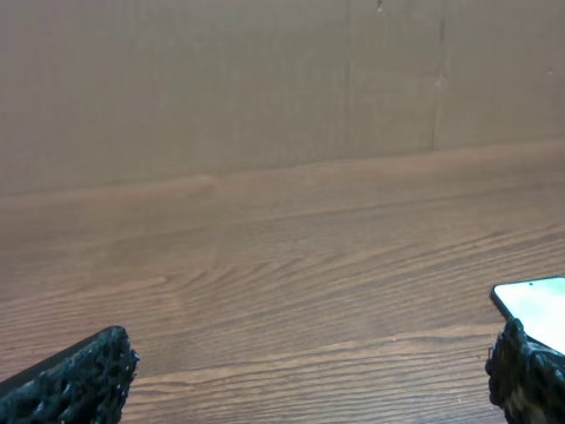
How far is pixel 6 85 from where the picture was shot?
55.3 centimetres

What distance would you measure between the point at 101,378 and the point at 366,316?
269mm

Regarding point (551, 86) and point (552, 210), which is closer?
point (552, 210)

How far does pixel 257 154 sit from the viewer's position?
62.1 cm

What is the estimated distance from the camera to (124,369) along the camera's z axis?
0.097 metres

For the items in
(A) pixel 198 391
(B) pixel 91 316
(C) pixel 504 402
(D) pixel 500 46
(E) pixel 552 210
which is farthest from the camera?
(D) pixel 500 46

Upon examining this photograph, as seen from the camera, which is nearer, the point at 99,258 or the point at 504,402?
the point at 504,402

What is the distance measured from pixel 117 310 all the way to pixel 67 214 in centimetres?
24.5

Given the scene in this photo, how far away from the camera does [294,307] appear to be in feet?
1.133

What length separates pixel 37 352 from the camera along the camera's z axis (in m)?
0.337

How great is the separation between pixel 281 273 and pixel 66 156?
1.360 feet

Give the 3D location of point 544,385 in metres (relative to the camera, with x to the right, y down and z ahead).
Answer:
(0.054, 0.036, 0.073)

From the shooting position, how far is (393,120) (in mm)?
608

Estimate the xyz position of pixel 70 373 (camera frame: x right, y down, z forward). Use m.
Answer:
(-0.041, 0.031, 0.078)

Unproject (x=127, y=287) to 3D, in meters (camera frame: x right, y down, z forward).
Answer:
(-0.154, 0.076, 0.398)

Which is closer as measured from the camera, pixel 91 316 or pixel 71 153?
pixel 91 316

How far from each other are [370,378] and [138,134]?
0.487 meters

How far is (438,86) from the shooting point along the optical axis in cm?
58.7

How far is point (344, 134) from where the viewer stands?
61.5 centimetres

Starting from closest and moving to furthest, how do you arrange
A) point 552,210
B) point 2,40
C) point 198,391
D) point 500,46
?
point 198,391, point 552,210, point 2,40, point 500,46

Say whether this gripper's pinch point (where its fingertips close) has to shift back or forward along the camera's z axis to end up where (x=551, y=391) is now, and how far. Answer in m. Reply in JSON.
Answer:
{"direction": "back", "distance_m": 0.024}

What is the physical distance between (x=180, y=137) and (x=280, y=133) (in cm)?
15.3

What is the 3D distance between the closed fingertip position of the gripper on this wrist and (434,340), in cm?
24.0

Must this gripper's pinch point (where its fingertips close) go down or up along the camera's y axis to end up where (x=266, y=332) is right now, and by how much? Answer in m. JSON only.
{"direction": "down", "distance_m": 0.068}

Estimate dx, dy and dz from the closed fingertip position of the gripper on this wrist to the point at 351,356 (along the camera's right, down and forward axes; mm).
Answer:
(46, 78, 198)

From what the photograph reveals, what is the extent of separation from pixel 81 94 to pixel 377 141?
17.53 inches

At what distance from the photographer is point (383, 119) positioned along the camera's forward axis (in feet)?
1.990
